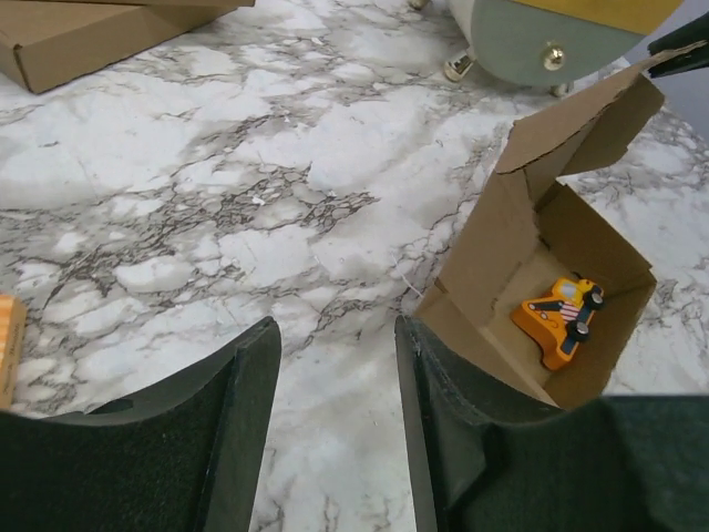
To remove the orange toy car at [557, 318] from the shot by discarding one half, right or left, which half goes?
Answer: Right.
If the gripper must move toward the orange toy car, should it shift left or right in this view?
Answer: Right.
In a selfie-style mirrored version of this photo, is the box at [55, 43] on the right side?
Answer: Yes.
